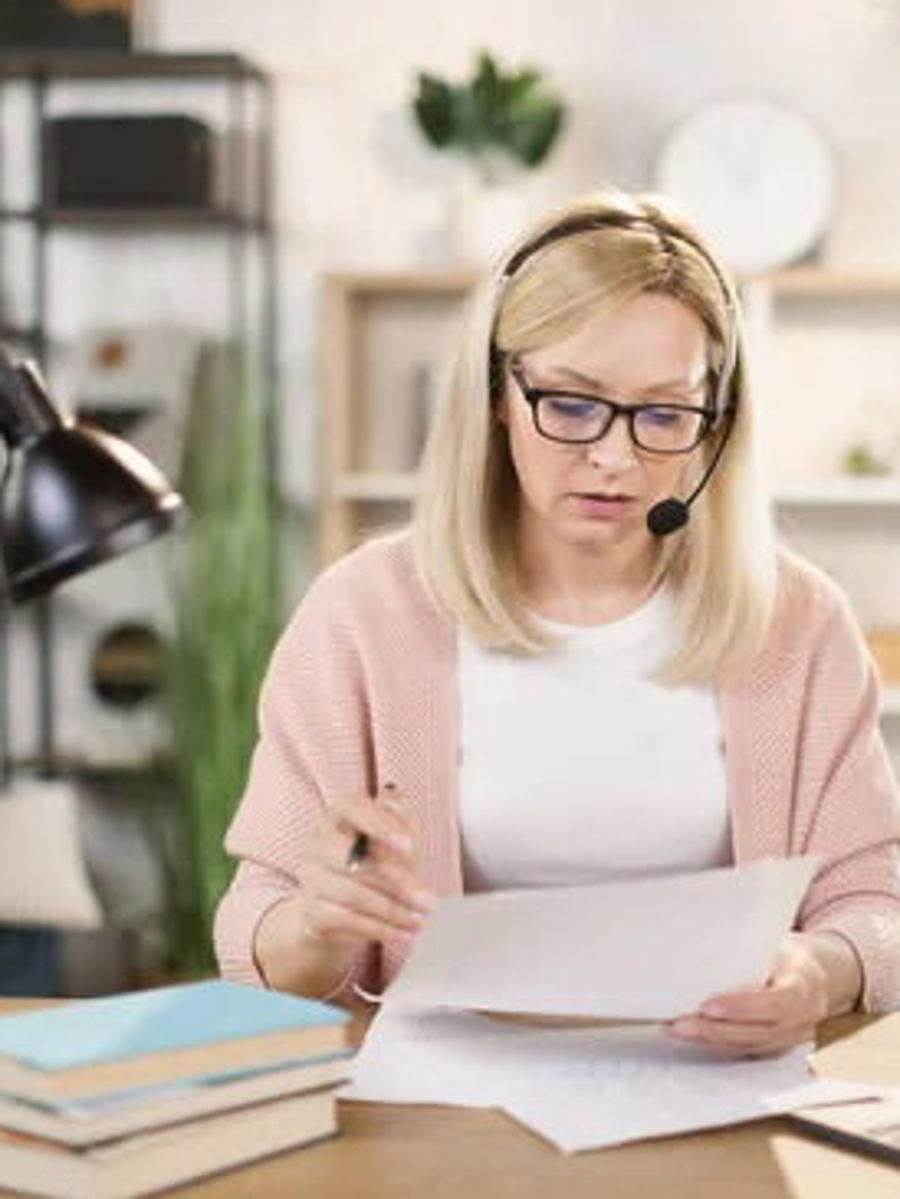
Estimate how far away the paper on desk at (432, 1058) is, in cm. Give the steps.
Endpoints: (354, 1054), (510, 1065)
Actual span ≈ 10.3 cm
Span in the image = √((510 − 354)² + (1065 − 1054)²) = 156 px
Focal length ≈ 2140 px
Distance = focal length × actual span / span in the image = 2140 × 10.3 / 156 = 141.3 cm
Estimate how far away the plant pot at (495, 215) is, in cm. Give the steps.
Endpoints: (474, 172), (475, 269)
Actual span ≈ 18.6 cm
Span in the image = √((475 − 474)² + (269 − 172)²) = 97 px
Distance = focal length × actual span / span in the image = 2140 × 18.6 / 97 = 410.4 cm
